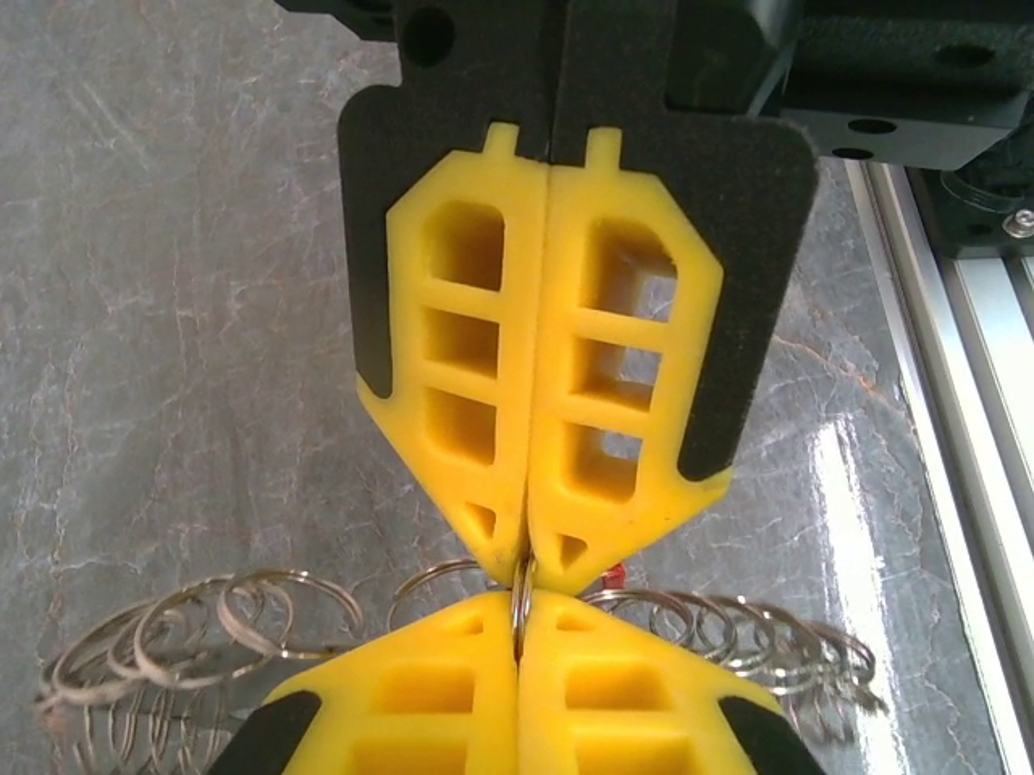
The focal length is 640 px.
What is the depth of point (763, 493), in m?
0.27
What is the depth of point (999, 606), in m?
0.24
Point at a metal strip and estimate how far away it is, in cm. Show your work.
Location: (921, 315)
Edges: (927, 471), (998, 454)
Size in the image = √((998 − 927)² + (471 − 454)²) = 73 px
True size ≈ 3.2 cm
Depth = focal length × true size / size in the image = 640 × 3.2 / 73 = 28.1 cm
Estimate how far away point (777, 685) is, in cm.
23.0
